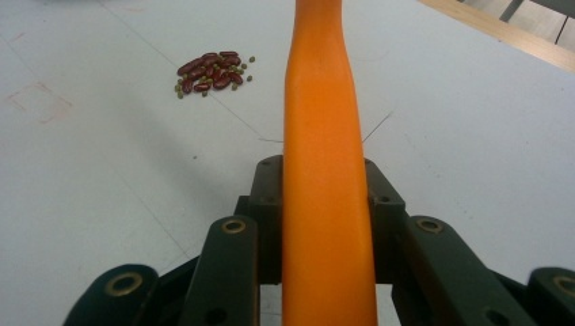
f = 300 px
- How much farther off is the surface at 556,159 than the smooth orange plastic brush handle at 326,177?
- 15.6 cm
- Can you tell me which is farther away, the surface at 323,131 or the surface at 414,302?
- the surface at 323,131
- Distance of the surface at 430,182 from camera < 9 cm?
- no
